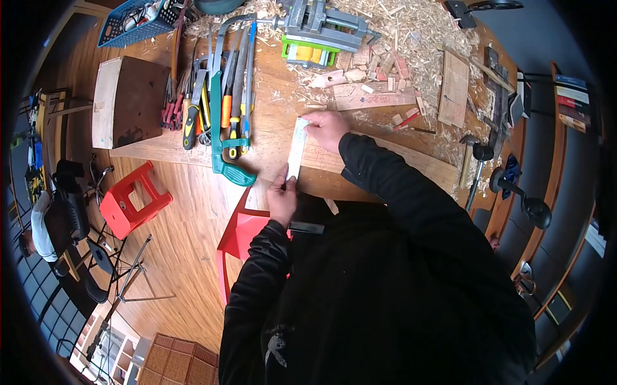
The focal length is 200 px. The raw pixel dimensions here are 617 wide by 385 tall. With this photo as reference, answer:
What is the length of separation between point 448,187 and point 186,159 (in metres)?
0.819

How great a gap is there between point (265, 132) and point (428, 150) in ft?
1.539

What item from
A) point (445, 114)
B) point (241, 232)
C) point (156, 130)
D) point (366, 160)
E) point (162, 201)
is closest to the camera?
point (366, 160)

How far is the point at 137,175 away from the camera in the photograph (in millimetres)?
1072

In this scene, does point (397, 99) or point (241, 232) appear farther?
point (241, 232)

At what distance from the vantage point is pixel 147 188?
102.2 cm

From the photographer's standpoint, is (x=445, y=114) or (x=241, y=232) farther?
(x=241, y=232)

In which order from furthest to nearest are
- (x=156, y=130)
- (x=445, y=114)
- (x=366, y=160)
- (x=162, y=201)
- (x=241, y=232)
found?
1. (x=162, y=201)
2. (x=241, y=232)
3. (x=445, y=114)
4. (x=156, y=130)
5. (x=366, y=160)

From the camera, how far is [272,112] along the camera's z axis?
45.1 centimetres

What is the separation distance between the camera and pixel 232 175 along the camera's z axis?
459 mm

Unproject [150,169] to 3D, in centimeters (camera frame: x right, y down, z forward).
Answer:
(-118.4, -14.7, 111.1)

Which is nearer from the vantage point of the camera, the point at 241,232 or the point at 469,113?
the point at 469,113

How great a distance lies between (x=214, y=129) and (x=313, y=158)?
0.832 ft

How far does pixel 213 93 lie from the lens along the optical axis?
390mm

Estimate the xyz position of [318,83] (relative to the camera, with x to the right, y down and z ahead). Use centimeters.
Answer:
(1.9, -25.0, 41.8)

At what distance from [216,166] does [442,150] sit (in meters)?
0.649

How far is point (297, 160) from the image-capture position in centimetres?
48.7

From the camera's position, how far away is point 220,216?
1.332 metres

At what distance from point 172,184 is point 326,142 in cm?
133.2

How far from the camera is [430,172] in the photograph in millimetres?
525

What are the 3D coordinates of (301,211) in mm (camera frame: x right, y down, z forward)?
(-30, 75, 678)

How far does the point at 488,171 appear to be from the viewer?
55.9cm

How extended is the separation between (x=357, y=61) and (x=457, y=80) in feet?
1.117
